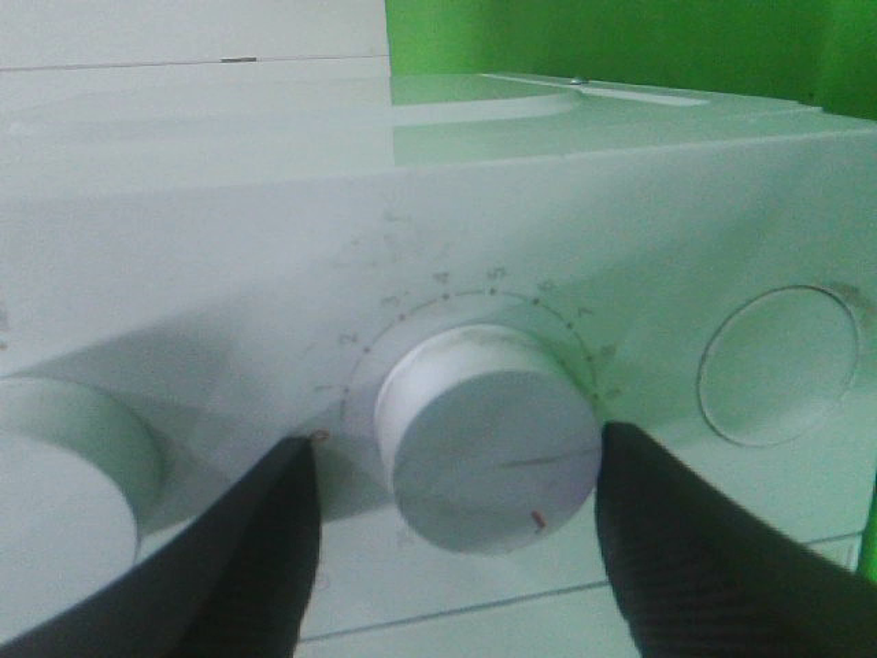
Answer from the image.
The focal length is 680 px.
Input: To move the view from the round button located at (777, 362) over to the white dial knob, should the frame pan left or right?
Output: left
Input: Would a block dropped immediately to the image-right of the round button located at (777, 362) crowd the space between the round button located at (777, 362) and the white dial knob?
Output: no
